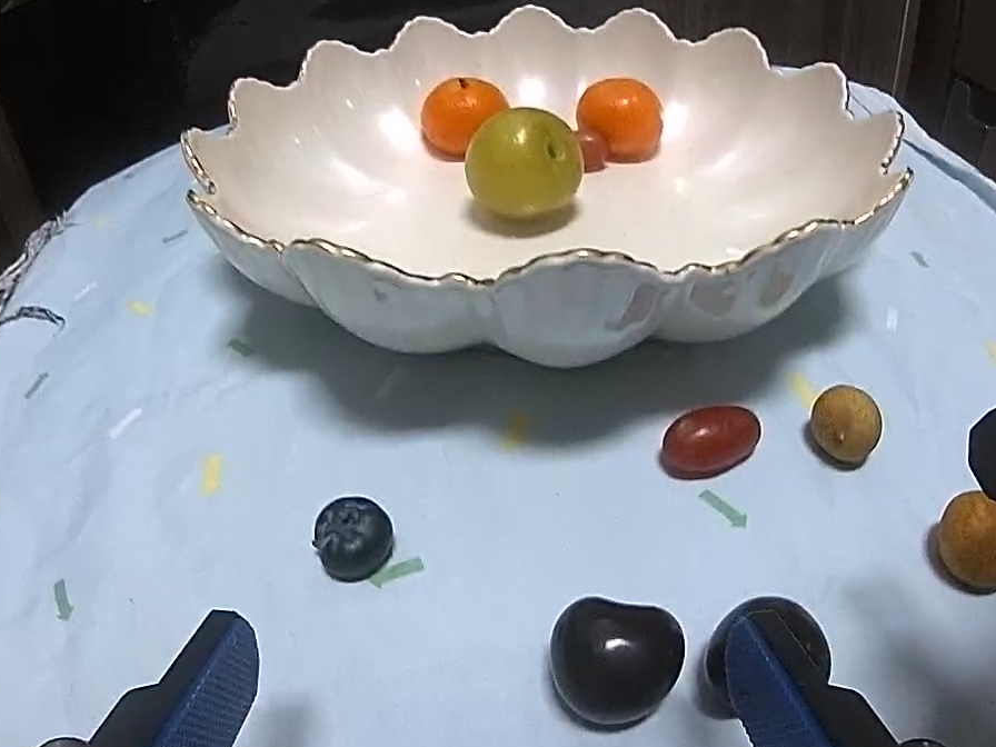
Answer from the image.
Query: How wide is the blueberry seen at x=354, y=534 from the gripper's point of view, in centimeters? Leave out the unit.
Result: 2.1
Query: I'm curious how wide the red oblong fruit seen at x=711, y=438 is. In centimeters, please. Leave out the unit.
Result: 2.0
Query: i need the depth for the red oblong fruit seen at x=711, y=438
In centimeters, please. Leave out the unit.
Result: 18.3
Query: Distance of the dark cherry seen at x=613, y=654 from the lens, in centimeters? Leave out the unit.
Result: 13.1
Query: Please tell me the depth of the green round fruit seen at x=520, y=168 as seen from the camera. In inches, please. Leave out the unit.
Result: 9.8
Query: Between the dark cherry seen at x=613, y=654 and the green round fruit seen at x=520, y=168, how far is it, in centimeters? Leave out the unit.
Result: 19.0
